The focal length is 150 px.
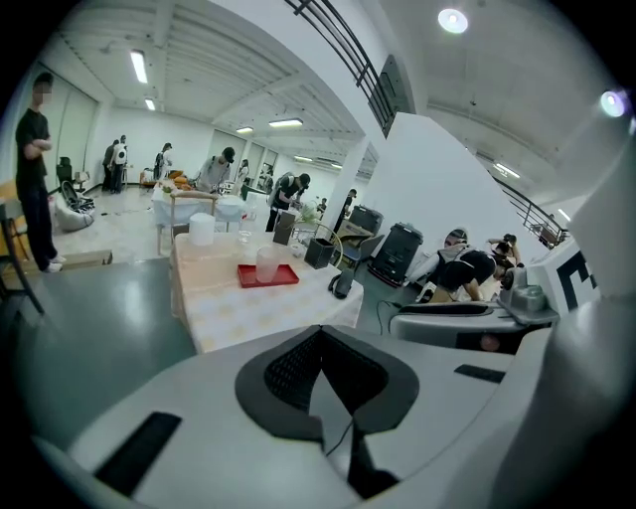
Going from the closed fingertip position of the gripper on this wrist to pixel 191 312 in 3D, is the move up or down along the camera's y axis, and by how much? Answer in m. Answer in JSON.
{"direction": "down", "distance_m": 0.081}

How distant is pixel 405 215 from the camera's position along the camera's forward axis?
2.763 m

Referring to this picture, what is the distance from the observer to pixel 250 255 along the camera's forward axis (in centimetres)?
57.2

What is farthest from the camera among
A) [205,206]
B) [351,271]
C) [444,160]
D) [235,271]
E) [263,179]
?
[263,179]

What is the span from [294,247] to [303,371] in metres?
0.686

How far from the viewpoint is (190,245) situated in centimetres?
47.3

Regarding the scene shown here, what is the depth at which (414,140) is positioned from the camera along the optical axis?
2.475 metres

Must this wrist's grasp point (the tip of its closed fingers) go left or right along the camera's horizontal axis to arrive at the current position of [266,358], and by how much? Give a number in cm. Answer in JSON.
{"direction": "left", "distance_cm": 3.4}

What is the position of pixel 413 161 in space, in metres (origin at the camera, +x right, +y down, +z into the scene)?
(1.996, -1.929, 2.564)

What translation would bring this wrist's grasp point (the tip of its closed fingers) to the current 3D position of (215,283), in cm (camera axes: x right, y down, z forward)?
(-30.1, 3.4, 26.0)

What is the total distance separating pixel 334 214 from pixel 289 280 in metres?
2.557

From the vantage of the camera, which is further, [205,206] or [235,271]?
[205,206]

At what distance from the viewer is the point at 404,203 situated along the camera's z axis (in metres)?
2.753

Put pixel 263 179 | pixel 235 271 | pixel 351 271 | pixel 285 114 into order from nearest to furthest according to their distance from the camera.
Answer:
pixel 235 271
pixel 351 271
pixel 285 114
pixel 263 179

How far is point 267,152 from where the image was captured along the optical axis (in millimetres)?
4669

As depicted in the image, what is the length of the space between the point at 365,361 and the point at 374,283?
7.998 ft

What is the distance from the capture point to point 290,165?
520.0 cm

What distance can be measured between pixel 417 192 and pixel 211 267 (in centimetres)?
345.3

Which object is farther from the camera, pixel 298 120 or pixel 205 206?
pixel 298 120

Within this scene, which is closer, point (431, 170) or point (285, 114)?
point (431, 170)

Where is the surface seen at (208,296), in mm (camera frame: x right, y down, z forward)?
(-281, 111, 322)

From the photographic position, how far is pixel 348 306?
53.3 centimetres

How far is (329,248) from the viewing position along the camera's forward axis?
65.2cm

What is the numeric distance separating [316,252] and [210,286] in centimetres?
42.3

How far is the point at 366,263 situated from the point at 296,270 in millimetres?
2558

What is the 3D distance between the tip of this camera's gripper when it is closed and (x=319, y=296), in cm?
39.5

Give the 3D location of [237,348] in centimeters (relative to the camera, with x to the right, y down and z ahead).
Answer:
(-4.7, 5.4, 7.1)
